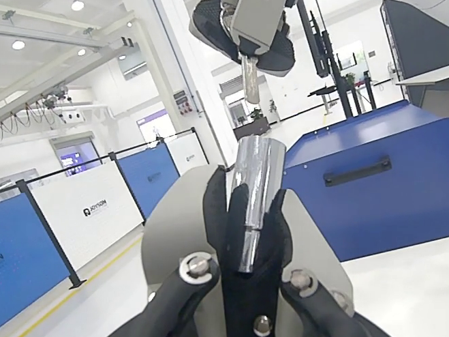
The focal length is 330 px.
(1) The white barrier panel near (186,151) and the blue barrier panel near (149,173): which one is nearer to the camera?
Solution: the blue barrier panel
